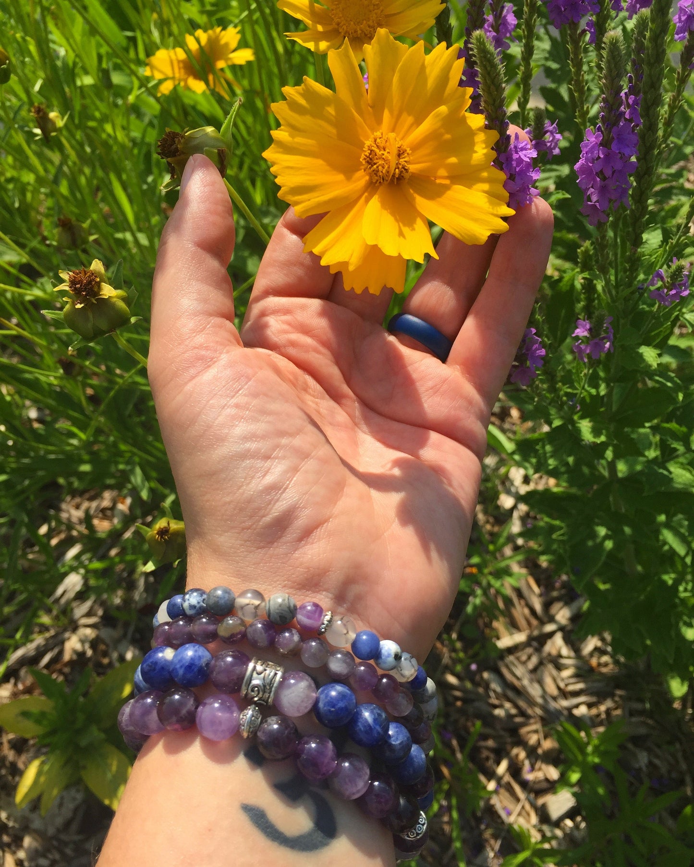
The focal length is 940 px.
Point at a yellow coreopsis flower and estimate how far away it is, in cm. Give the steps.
Position in the image: (386, 161)
Edges: (378, 31), (402, 289)
Span in the image = √((402 − 378)² + (289 − 31)²) = 259 px
Real span ≈ 6.2 cm
Distance from the camera = focal length × real span ÷ span in the image = 940 × 6.2 ÷ 259 = 22.5 cm
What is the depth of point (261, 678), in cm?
19.5
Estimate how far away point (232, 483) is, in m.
0.213
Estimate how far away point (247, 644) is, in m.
0.204
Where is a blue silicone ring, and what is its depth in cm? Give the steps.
Position in the image: (421, 334)
Edges: (393, 317), (449, 350)
Span in the image = √((449 − 393)² + (350 − 317)²) = 65 px
Real span ≈ 1.8 cm
Distance from the camera = focal length × real span ÷ span in the image = 940 × 1.8 ÷ 65 = 26.0 cm
